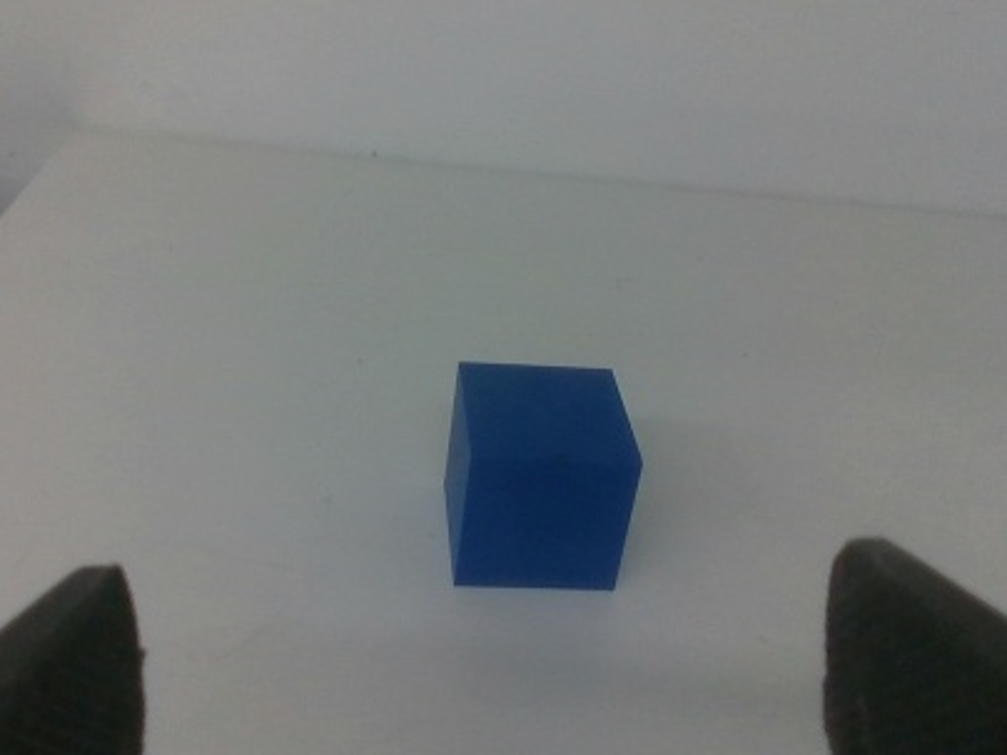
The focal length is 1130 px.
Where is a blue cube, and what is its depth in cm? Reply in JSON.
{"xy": [537, 477], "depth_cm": 31.8}
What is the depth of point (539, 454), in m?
0.32
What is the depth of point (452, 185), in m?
0.61
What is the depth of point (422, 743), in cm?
29.5
